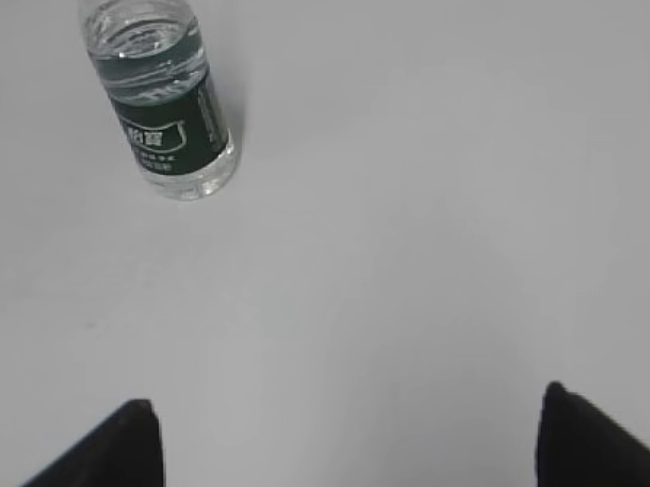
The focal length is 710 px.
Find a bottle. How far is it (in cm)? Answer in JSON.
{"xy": [140, 31], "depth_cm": 35.6}
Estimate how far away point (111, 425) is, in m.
0.11
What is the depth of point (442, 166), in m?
0.45
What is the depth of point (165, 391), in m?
0.37
